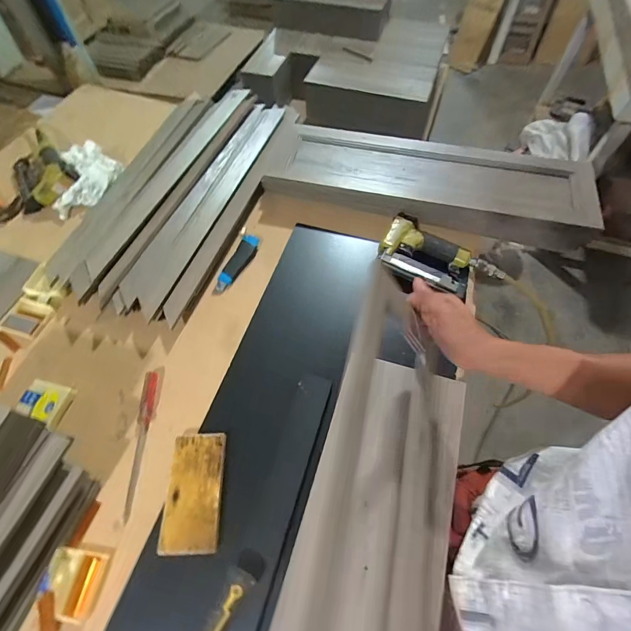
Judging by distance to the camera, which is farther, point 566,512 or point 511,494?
point 511,494

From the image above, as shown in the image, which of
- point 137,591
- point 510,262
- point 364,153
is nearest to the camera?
point 137,591

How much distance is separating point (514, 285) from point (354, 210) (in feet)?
4.62

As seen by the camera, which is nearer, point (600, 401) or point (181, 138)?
point (600, 401)

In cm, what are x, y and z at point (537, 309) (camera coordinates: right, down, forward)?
(120.2, -3.0, 191.8)

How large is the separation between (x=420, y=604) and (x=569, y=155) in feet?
7.57

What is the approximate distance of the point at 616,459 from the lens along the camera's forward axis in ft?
0.83

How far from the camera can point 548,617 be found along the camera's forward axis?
24.8cm

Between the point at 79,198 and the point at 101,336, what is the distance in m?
0.36

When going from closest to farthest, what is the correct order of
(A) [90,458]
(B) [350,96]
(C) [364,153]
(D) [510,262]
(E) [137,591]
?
(E) [137,591] → (A) [90,458] → (C) [364,153] → (D) [510,262] → (B) [350,96]

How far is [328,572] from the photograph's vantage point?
1.501 ft

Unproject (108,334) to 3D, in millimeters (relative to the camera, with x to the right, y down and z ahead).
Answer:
(-382, 35, 652)

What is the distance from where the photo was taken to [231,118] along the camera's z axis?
0.88 metres

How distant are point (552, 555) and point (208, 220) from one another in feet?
2.42

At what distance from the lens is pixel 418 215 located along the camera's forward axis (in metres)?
0.76

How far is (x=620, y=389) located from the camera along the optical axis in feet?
1.28

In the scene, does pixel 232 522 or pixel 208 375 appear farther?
pixel 208 375

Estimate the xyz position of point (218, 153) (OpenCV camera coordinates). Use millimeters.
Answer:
(-229, -380, 833)

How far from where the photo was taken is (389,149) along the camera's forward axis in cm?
81.9

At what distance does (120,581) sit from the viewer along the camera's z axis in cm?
47.0

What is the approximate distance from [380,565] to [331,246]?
0.55m

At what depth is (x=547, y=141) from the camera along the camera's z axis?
1924 mm

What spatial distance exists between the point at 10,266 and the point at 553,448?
1.06m
